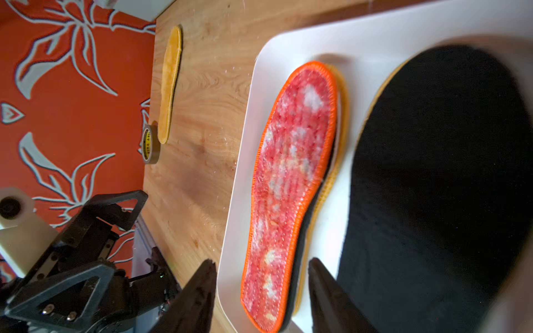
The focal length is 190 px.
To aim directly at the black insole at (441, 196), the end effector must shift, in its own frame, up.
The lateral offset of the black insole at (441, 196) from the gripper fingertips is 9.7 cm right.
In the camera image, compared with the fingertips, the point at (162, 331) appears lower.
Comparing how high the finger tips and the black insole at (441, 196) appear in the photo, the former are lower.
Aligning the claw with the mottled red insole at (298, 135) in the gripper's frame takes 3.2 cm right and 3.5 cm up.
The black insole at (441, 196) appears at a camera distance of 10.1 cm.
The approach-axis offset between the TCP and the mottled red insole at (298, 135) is 9.3 cm.
